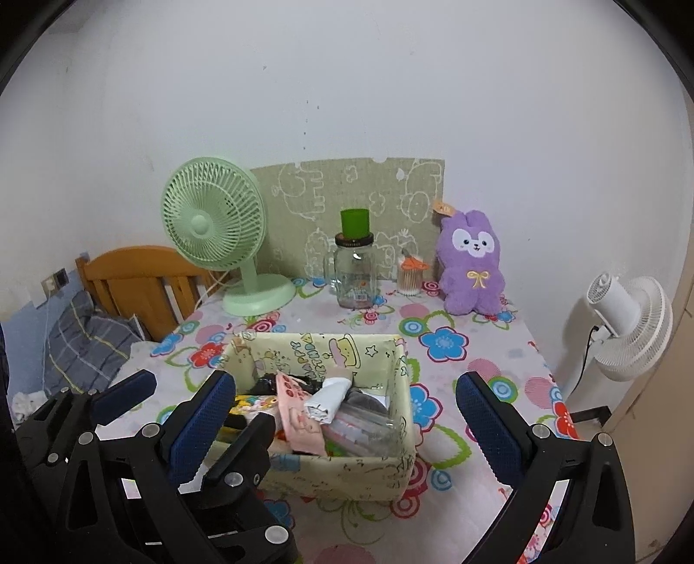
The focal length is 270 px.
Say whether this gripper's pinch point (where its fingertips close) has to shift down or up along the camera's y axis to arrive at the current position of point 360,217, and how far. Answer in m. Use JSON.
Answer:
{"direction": "up", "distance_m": 0.175}

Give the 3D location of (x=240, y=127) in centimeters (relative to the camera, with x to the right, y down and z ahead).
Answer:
(-24.5, -40.1, 50.3)

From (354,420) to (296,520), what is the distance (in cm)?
12.4

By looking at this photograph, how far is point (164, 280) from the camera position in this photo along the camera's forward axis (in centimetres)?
74.9

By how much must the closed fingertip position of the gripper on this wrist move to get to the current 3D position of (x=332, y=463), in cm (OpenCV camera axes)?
(-1.0, 7.9, 3.1)

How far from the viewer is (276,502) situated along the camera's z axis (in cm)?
20.4

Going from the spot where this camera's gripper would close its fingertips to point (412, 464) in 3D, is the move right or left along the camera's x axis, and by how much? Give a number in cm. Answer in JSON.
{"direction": "right", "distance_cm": 4.8}

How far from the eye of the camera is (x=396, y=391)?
230mm

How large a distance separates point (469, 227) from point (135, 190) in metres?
0.952

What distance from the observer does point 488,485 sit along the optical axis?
19.6 centimetres

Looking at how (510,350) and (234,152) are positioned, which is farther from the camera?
(234,152)

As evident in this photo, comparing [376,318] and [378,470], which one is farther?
[376,318]

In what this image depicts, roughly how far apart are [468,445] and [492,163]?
53.6 cm

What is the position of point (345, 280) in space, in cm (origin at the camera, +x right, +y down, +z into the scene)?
(0.1, -3.2, 49.3)

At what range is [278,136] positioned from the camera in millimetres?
508

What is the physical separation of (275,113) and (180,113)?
296mm

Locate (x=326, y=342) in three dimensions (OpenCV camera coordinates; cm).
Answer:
(-2.0, 5.0, 29.2)

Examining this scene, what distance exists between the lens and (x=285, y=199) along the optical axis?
0.584m

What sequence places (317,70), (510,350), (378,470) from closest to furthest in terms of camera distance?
1. (378,470)
2. (510,350)
3. (317,70)

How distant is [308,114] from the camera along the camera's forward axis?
0.477 meters

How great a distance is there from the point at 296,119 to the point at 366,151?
0.174 m

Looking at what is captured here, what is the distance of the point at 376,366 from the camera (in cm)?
29.7

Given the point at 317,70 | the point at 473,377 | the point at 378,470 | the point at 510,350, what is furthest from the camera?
the point at 317,70

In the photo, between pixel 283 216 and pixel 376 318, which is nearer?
pixel 376 318

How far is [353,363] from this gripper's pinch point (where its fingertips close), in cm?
17.3

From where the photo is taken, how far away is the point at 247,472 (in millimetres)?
82

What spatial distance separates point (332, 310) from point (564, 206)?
24.14 inches
